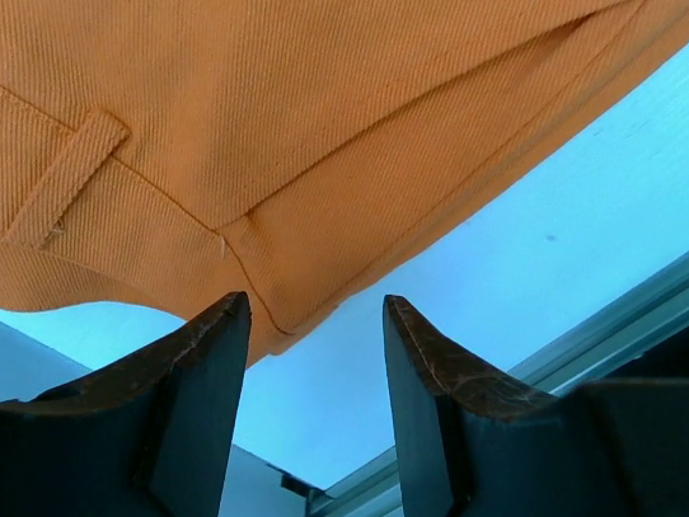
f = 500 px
larger camera distance pixel (156, 70) or pixel (352, 229) - pixel (352, 229)
est. distance pixel (463, 493) to pixel (156, 70) - 0.137 meters
lens-to-pixel (463, 493) distance - 0.062 meters
distance camera to pixel (368, 42) - 0.140 meters
pixel (573, 229) depth value - 0.201 meters
depth to pixel (421, 357) - 0.096 meters
